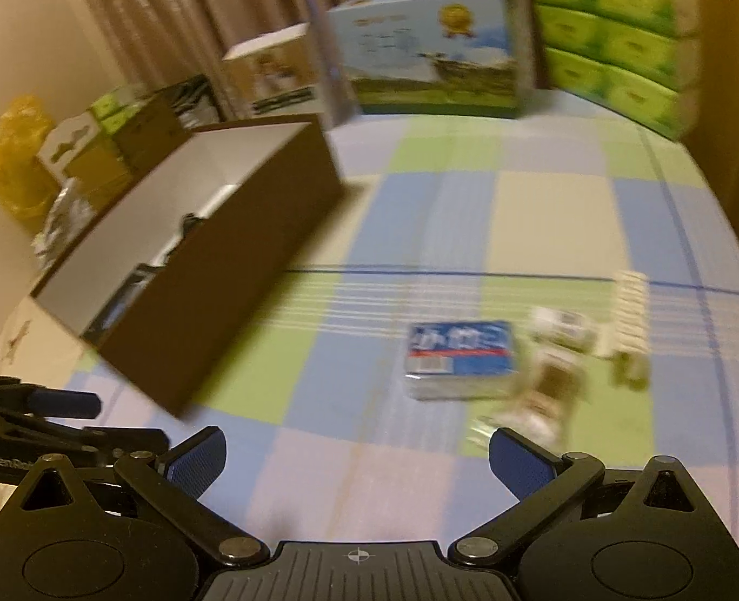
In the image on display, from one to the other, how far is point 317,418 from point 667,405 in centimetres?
28.0

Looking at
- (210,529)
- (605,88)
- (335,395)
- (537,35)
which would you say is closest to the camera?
(210,529)

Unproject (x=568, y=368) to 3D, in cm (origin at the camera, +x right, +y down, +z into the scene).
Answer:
(14.2, 4.6, 26.0)

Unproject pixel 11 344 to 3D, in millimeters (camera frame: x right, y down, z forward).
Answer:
(-1343, 131, 1067)

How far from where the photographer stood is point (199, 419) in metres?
0.34

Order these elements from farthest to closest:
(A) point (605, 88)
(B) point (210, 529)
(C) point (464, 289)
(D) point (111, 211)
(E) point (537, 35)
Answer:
(E) point (537, 35)
(A) point (605, 88)
(D) point (111, 211)
(C) point (464, 289)
(B) point (210, 529)

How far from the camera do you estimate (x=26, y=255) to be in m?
1.25

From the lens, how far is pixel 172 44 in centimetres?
139.0

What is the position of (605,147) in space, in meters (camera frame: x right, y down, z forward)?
(0.321, -0.215, 0.458)

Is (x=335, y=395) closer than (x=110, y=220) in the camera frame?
Yes

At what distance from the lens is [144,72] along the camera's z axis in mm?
1519

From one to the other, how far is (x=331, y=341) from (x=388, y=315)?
57mm

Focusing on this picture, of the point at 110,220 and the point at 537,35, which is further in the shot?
the point at 537,35

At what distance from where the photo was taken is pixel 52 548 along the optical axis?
4.0 cm

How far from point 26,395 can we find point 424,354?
28.1 centimetres

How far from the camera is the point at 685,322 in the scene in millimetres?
277

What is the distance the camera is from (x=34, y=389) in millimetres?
191

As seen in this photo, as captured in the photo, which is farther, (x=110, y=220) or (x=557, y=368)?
(x=110, y=220)

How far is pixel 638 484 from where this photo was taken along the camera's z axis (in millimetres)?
65

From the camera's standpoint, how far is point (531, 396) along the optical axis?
25.8cm

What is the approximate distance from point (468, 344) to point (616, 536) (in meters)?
0.24

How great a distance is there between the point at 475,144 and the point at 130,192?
47.7 cm

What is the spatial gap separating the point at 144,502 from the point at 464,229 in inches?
15.60
